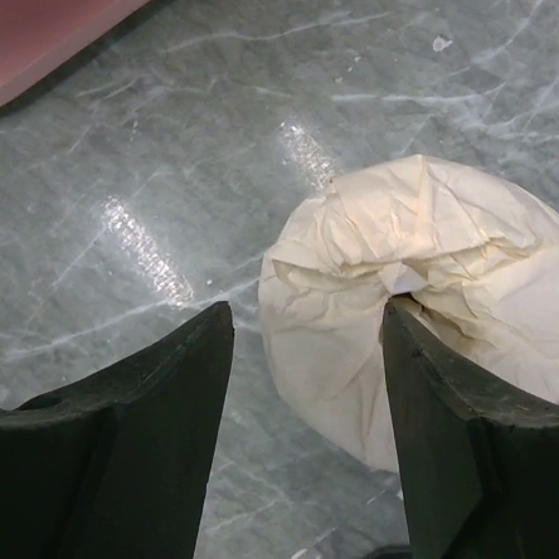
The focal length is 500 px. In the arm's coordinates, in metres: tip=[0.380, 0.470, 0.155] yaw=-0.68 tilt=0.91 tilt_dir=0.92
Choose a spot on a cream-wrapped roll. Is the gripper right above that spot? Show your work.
Cream-wrapped roll: at (491, 263)
Spot straight below the gripper: (307, 312)
Gap right in the image ≈ 0.060 m
Gap up in the image ≈ 0.015 m
Image right, in the arm's axes = (cos(yaw), sin(yaw)) = (cos(-0.68), sin(-0.68)) = (0.778, -0.629)
Image up, in the arm's axes = (-sin(yaw), cos(yaw)) = (0.629, 0.778)
Move = gap right · image right + gap up · image up = 0.060 · (0.778, -0.629) + 0.015 · (0.629, 0.778) = (0.056, -0.026) m
Target = tip + move = (0.380, 0.470) + (0.056, -0.026) = (0.436, 0.444) m
Length of the move = √(0.056² + (-0.026)²) = 0.062 m
Lined up (within 0.02 m)? 0.062 ≥ 0.02, so no
